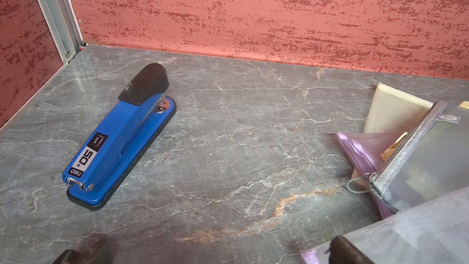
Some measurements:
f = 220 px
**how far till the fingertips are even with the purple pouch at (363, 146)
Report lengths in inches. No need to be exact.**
approximately 6 inches

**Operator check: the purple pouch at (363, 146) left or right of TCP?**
right

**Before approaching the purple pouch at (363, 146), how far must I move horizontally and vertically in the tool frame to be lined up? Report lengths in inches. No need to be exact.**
6 inches right, 2 inches down

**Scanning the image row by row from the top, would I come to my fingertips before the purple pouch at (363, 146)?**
no

